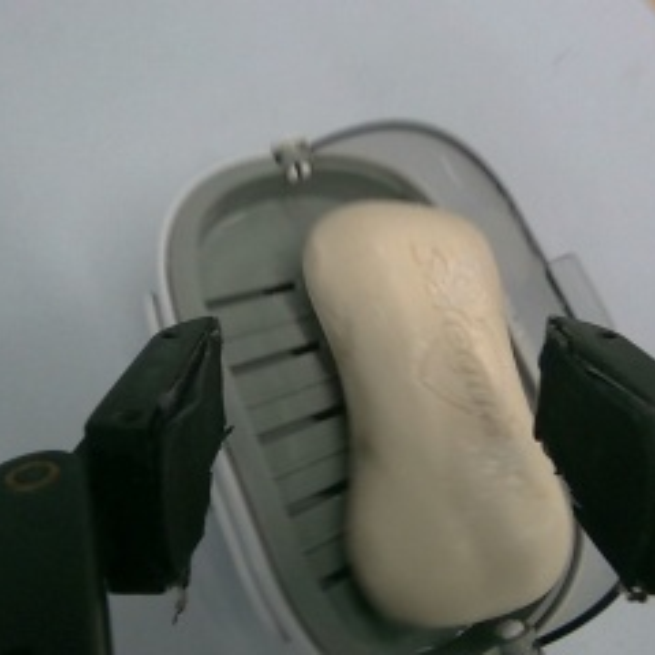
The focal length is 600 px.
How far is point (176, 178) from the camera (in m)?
0.19
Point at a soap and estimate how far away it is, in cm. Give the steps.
Pixel: (459, 522)
Opposite edges: (407, 203), (473, 621)
Apparent size = sqrt((473 - 407)**2 + (621 - 203)**2) = 423 px
Physical size ~ 10.2 cm
Distance = focal length * physical size / apparent size = 600 * 10.2 / 423 = 14.5 cm
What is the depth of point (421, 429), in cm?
13.8
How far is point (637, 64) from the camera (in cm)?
23.3
